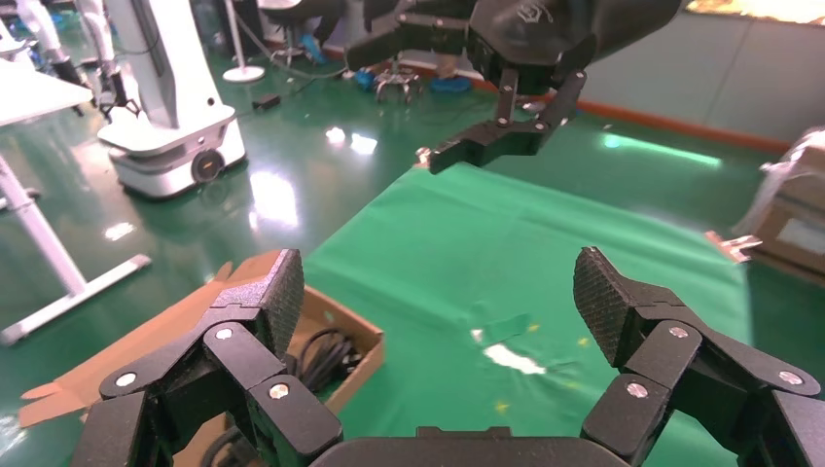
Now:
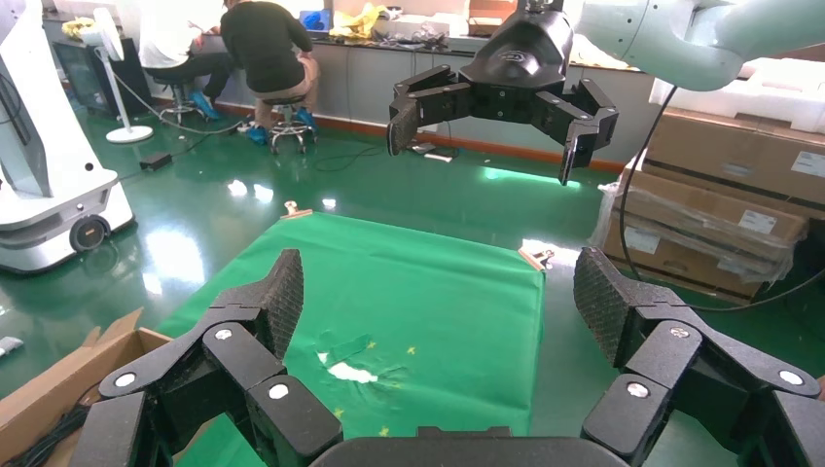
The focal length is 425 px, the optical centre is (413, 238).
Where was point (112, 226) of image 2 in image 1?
[226, 161]
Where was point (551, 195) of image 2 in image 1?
[684, 171]
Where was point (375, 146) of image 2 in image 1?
[481, 101]
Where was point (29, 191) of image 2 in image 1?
[160, 121]
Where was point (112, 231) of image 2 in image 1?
[226, 166]
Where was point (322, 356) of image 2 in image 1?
[476, 333]
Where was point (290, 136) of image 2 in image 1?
[395, 85]
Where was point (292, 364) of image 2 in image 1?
[438, 338]
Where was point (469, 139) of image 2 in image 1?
[587, 101]
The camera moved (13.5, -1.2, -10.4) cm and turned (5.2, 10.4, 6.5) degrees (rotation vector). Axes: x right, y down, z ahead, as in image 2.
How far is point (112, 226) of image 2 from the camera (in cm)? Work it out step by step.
Same point in image 1: (226, 161)
Lens distortion: small
With the camera's turn undone = (226, 161) rotated by (-5.2, -10.4, -6.5) degrees = (121, 223)
Disparity in x = 121 - 112 = 9 px, too small to triangulate
Depth by eye: about 229.1 cm
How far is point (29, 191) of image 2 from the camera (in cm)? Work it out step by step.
Same point in image 1: (160, 121)
Lens distortion: small
With the camera's turn undone = (160, 121) rotated by (-5.2, -10.4, -6.5) degrees = (36, 185)
Disparity in x = 36 - 29 = 7 px, too small to triangulate
Depth by eye: about 199.8 cm
